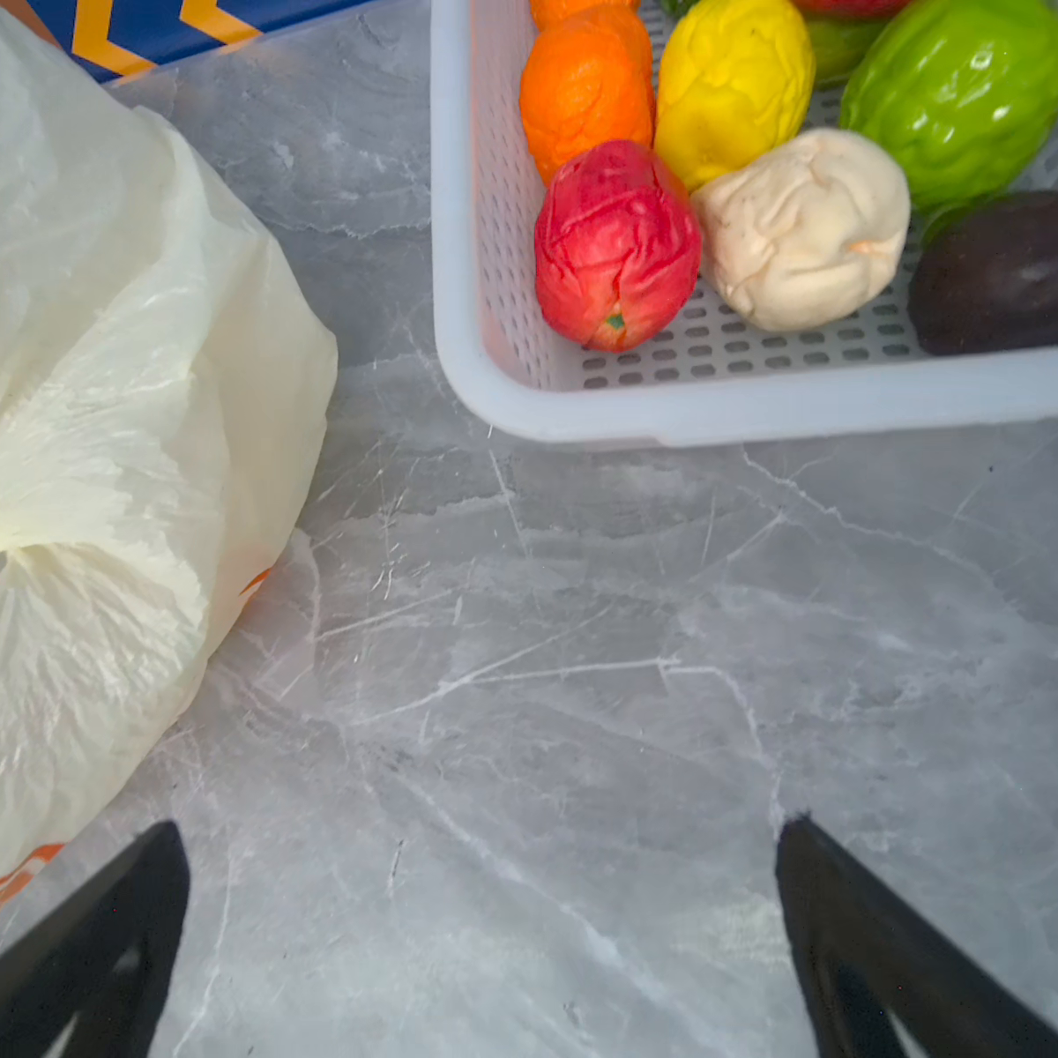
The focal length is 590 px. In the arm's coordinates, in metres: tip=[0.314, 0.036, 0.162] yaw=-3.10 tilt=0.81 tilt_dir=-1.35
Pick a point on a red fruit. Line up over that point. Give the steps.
Red fruit: at (614, 242)
Where the gripper would land: (544, 778)
Gap right in the picture ≈ 0.038 m
Gap up in the picture ≈ 0.177 m
Picture right, in the arm's axes = (cos(yaw), sin(yaw)) = (cos(-3.10), sin(-3.10)) = (-0.999, -0.042)
Picture up, in the arm's axes = (-sin(yaw), cos(yaw)) = (0.042, -0.999)
Move = gap right × picture right + gap up × picture up = 0.038 × (-0.999, -0.042) + 0.177 × (0.042, -0.999) = (-0.031, -0.178) m
New position = tip + move = (0.314, 0.036) + (-0.031, -0.178) = (0.283, -0.142) m
Distance to move = √((-0.031)² + (-0.178)²) = 0.181 m
Lined up to begin with (within 0.02 m)? 0.181 ≥ 0.02, so no
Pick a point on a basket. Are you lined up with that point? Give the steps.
Basket: at (845, 402)
Where the gripper would land: (544, 778)
Gap right in the picture ≈ 0.089 m
Gap up in the picture ≈ 0.091 m
Picture right, in the arm's axes = (cos(yaw), sin(yaw)) = (cos(-3.10), sin(-3.10)) = (-0.999, -0.042)
Picture up, in the arm's axes = (-sin(yaw), cos(yaw)) = (0.042, -0.999)
Move = gap right × picture right + gap up × picture up = 0.089 × (-0.999, -0.042) + 0.091 × (0.042, -0.999) = (-0.085, -0.095) m
New position = tip + move = (0.314, 0.036) + (-0.085, -0.095) = (0.229, -0.059) m
Distance to move = √((-0.085)² + (-0.095)²) = 0.127 m
Lined up (within 0.02 m)? 0.127 ≥ 0.02, so no
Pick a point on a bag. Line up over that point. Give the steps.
Bag: at (67, 412)
Where the gripper would land: (544, 778)
Gap right in the picture ≈ -0.124 m
Gap up in the picture ≈ 0.099 m
Picture right, in the arm's axes = (cos(yaw), sin(yaw)) = (cos(-3.10), sin(-3.10)) = (-0.999, -0.042)
Picture up, in the arm's axes = (-sin(yaw), cos(yaw)) = (0.042, -0.999)
Move = gap right × picture right + gap up × picture up = -0.124 × (-0.999, -0.042) + 0.099 × (0.042, -0.999) = (0.128, -0.094) m
New position = tip + move = (0.314, 0.036) + (0.128, -0.094) = (0.442, -0.058) m
Distance to move = √(0.128² + (-0.094)²) = 0.159 m
Lined up to begin with (within 0.02 m)? 0.159 ≥ 0.02, so no
